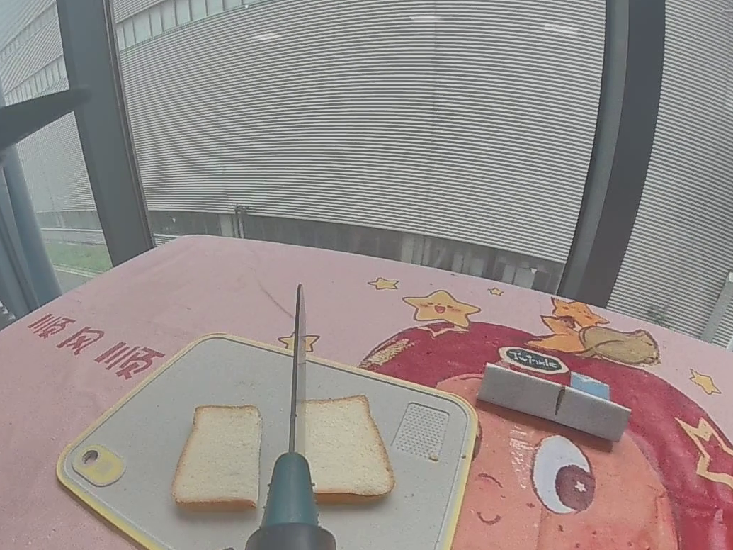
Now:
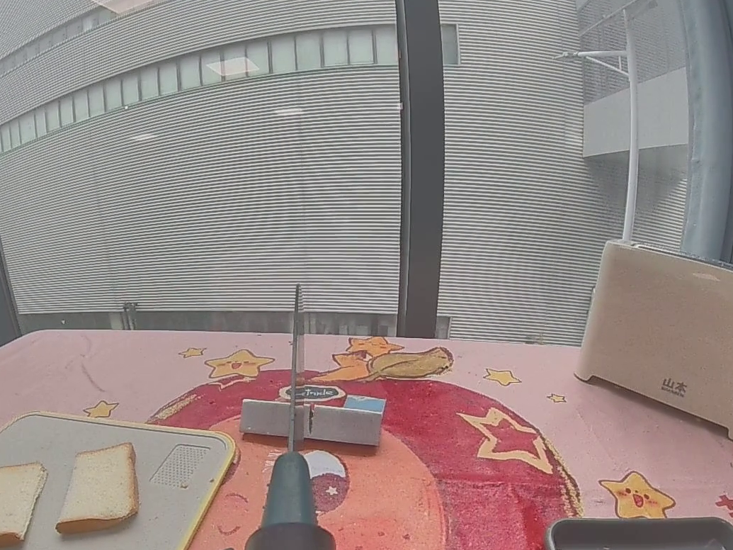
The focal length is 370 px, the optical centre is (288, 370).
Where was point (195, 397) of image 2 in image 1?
[407, 342]
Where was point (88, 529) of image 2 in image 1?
[338, 502]
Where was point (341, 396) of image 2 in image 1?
[565, 372]
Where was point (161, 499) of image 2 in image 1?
[411, 471]
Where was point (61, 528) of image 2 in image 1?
hidden
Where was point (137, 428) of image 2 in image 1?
[352, 373]
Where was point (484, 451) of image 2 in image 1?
[700, 468]
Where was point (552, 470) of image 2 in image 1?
out of view
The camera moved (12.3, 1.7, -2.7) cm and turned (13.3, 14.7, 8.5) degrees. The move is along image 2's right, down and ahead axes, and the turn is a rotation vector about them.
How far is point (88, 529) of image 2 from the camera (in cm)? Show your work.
Same point in image 1: (338, 502)
Lens distortion: too large to triangulate
Depth ≈ 21.4 cm
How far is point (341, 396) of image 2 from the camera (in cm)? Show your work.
Same point in image 1: (565, 372)
Lens distortion: too large to triangulate
Depth ≈ 36.8 cm
